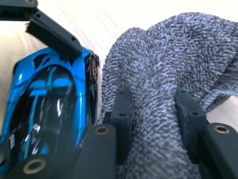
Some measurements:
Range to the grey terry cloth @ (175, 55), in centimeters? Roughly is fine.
Approx. 10 centimetres.
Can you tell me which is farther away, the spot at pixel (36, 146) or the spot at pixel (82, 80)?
The spot at pixel (82, 80).
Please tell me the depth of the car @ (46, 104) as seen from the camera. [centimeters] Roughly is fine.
Approx. 12 centimetres.
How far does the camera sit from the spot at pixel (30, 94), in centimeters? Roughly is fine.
Approx. 13 centimetres.
